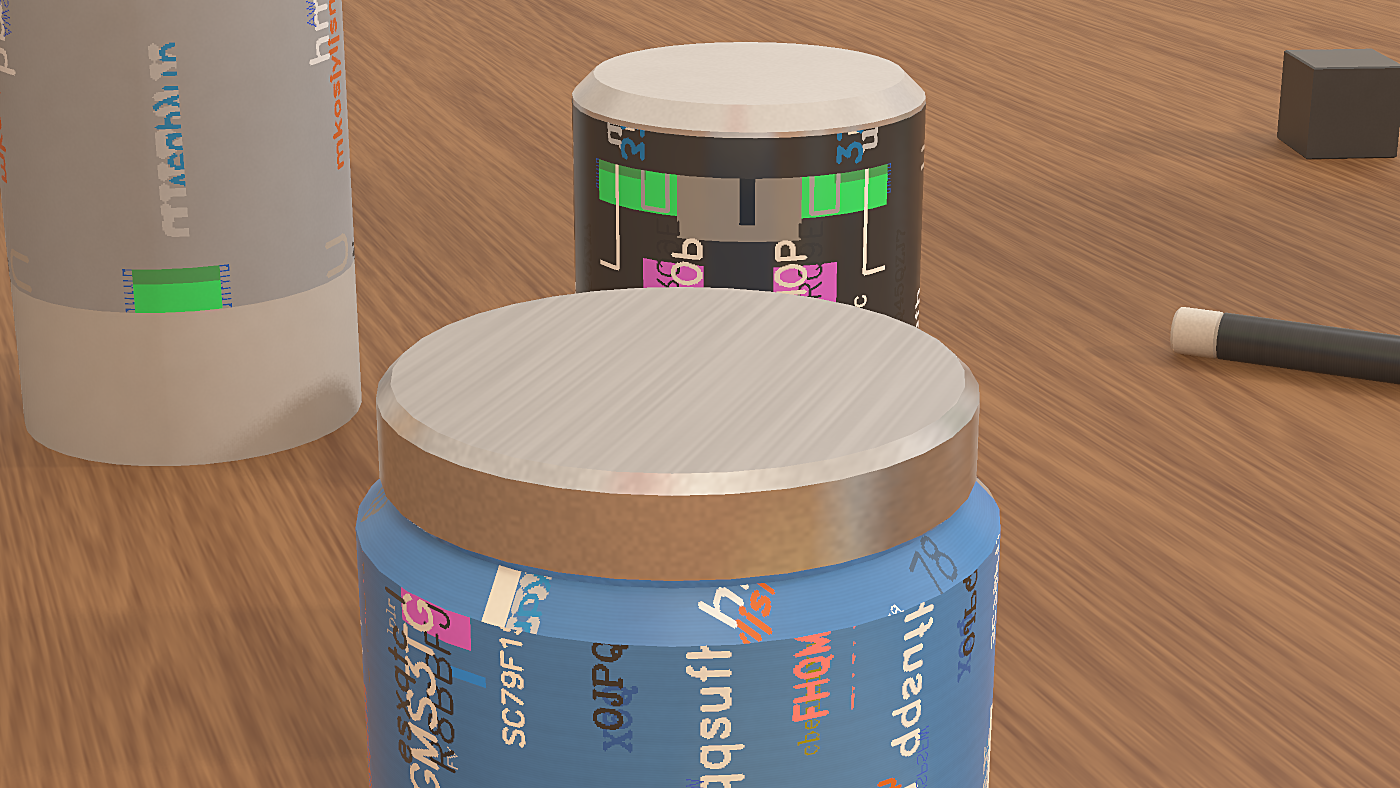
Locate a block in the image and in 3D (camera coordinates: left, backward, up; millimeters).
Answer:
[1340,104], at (-242, -876, 109)

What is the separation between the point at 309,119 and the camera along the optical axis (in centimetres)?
57.2

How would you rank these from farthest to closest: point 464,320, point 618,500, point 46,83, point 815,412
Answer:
point 46,83
point 464,320
point 815,412
point 618,500

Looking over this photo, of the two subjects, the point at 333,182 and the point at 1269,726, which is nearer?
the point at 1269,726

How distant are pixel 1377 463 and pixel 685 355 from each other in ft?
1.03

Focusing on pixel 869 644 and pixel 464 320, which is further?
pixel 464 320

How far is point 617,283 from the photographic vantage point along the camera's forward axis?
42.3 centimetres

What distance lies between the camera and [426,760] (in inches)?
11.72

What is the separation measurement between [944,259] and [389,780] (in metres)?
0.47

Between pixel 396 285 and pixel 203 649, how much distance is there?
26.1 cm

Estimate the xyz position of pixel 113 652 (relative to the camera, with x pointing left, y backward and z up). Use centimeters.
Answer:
(12.1, -47.8, -5.3)

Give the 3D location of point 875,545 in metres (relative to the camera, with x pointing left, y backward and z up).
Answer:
(-0.022, -0.285, -0.019)

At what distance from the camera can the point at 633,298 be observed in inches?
13.47

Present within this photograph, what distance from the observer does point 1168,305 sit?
706 mm

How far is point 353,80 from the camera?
1020mm

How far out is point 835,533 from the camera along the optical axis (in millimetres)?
281

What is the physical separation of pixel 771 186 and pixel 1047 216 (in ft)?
1.35

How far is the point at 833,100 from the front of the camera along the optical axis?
40.9 cm
